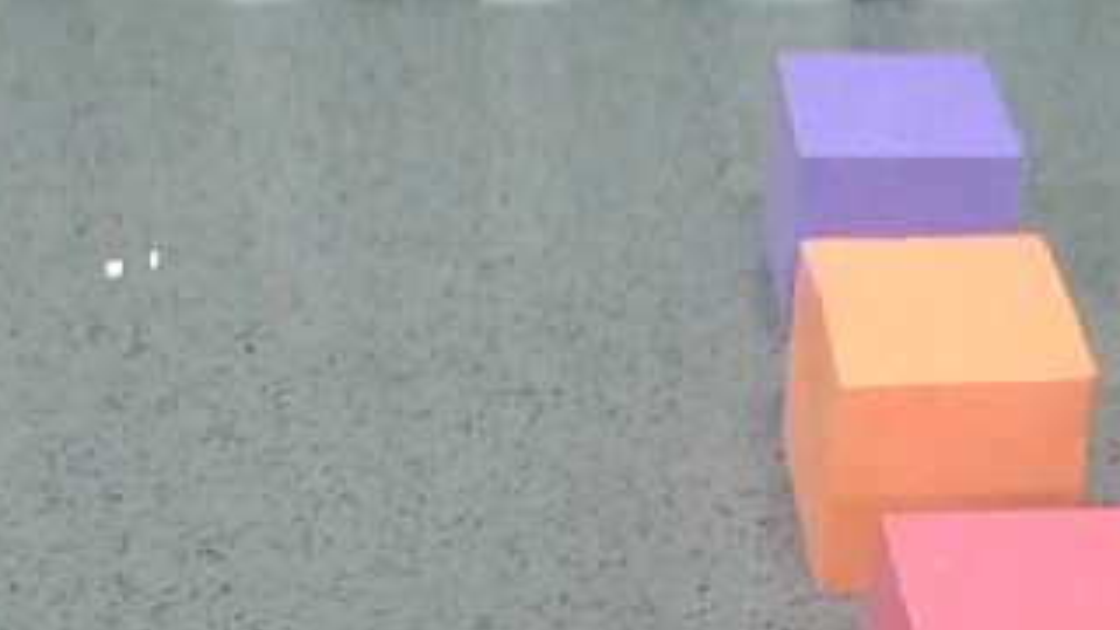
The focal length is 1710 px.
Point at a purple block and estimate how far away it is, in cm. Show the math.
Position in the image: (897, 145)
Edges: (768, 185), (1020, 185)
Span in the image = 1020 - 768 = 252 px
True span ≈ 7.0 cm
Distance = focal length × true span / span in the image = 1710 × 7.0 / 252 = 47.5 cm
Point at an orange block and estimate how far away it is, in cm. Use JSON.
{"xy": [943, 386], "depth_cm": 37.1}
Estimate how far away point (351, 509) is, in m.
0.424
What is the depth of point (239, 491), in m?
0.427
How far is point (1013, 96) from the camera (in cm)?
61.4
